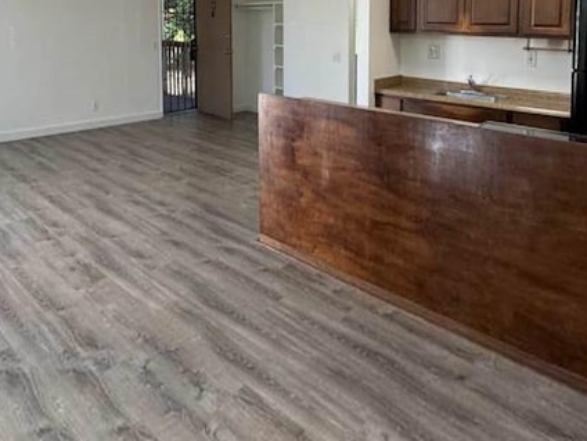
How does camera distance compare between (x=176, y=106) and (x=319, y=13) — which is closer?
(x=319, y=13)

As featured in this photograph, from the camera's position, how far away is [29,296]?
11.3ft

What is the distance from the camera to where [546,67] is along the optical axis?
18.0 feet

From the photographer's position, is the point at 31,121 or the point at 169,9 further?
the point at 169,9

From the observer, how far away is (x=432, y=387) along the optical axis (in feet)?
8.71

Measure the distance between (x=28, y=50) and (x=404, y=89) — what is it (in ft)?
15.0

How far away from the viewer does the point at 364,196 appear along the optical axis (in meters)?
3.44

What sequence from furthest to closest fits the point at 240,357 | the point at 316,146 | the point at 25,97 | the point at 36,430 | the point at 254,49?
1. the point at 254,49
2. the point at 25,97
3. the point at 316,146
4. the point at 240,357
5. the point at 36,430

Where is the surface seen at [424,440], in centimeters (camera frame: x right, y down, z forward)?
(46, 77, 232)

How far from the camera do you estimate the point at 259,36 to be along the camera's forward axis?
405 inches

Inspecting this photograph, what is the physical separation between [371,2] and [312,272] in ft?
10.3

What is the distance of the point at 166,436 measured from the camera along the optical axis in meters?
2.29

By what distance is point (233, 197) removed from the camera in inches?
213

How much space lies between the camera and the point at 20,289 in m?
3.52

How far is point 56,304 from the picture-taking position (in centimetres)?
334

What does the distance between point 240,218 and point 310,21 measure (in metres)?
4.58

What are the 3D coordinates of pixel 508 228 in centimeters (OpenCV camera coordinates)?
(90, 3, 278)

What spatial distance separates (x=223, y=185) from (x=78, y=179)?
1.39m

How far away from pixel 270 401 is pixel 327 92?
648cm

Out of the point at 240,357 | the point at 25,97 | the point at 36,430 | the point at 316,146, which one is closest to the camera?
the point at 36,430

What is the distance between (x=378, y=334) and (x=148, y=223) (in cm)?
222

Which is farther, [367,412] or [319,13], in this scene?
[319,13]

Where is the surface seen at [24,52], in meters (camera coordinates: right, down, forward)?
(-3.25, -2.03, 7.59)
